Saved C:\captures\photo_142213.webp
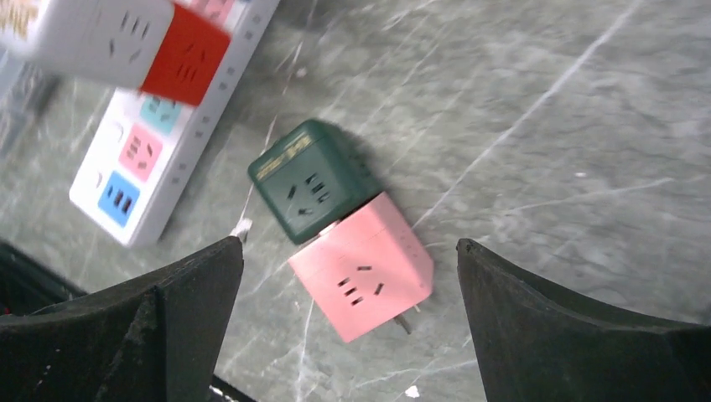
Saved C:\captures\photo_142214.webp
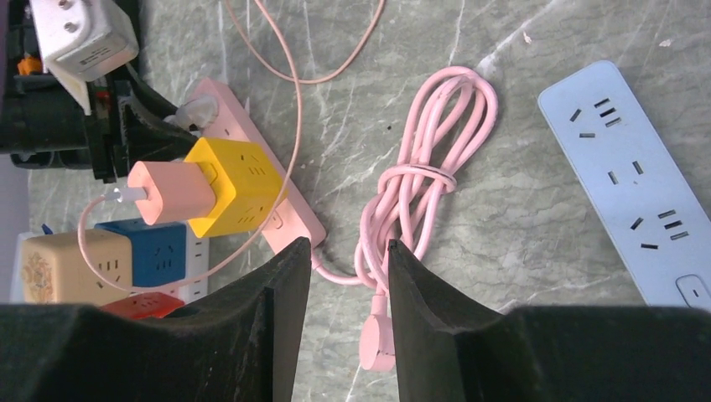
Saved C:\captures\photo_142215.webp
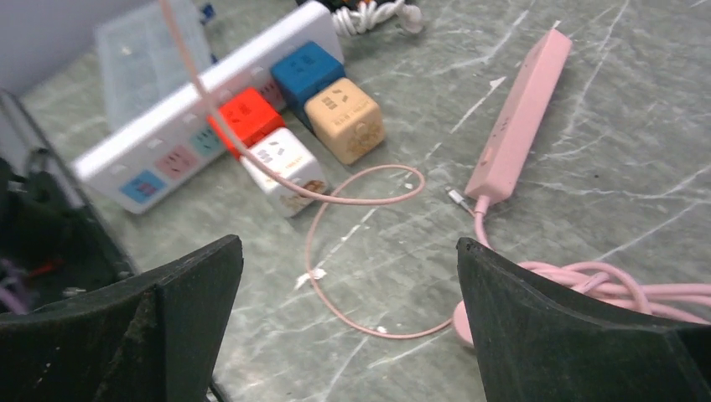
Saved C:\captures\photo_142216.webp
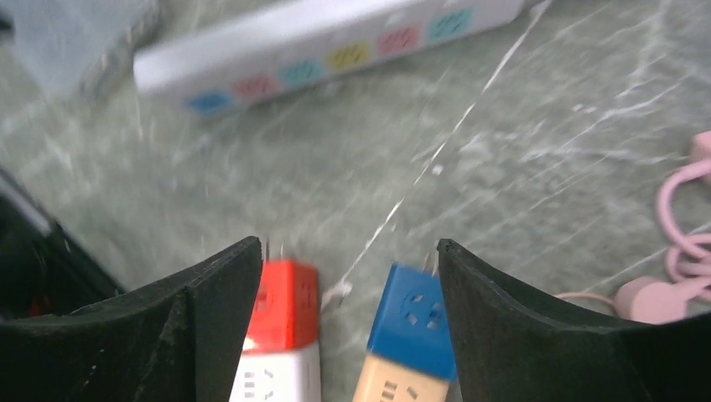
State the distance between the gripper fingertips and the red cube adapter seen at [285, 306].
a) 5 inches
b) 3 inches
a
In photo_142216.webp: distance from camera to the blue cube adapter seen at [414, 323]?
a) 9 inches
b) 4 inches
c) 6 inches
a
